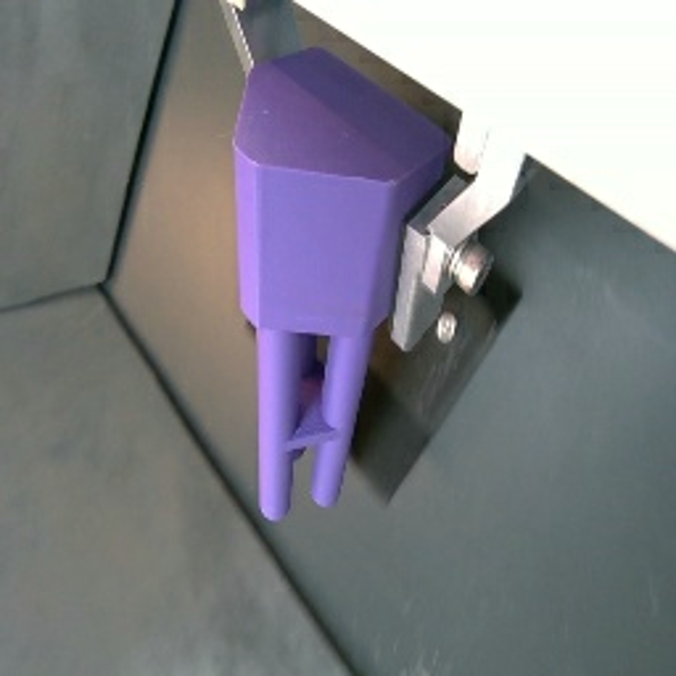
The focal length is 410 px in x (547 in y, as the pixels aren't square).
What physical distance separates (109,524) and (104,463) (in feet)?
0.127

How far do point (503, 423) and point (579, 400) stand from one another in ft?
0.126

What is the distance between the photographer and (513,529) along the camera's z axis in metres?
0.229

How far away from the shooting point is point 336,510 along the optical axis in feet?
0.955

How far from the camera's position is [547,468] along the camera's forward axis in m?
0.216

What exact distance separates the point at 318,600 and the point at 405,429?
14.1cm

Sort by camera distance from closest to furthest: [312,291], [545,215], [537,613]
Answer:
[312,291], [545,215], [537,613]

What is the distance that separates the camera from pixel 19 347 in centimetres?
38.1

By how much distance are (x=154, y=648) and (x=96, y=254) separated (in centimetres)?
25.7

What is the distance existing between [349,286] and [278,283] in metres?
0.021

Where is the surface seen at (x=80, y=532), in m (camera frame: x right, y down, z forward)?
(-0.200, 0.117, 0.326)

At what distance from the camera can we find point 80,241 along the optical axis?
1.216 feet

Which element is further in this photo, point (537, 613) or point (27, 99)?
point (27, 99)

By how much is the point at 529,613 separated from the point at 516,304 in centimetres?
13.4

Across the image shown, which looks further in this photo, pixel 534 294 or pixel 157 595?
pixel 157 595

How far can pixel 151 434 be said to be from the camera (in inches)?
13.80

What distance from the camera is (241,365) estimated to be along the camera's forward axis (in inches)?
12.61

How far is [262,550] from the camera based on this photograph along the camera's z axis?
1.042ft

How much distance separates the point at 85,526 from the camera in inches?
12.89

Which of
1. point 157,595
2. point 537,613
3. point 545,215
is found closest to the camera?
point 545,215

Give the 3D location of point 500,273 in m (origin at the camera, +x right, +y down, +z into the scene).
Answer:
(0.089, -0.026, 0.215)

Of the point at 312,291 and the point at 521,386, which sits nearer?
the point at 312,291

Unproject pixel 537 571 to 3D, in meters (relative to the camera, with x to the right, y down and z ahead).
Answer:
(0.114, 0.097, 0.225)
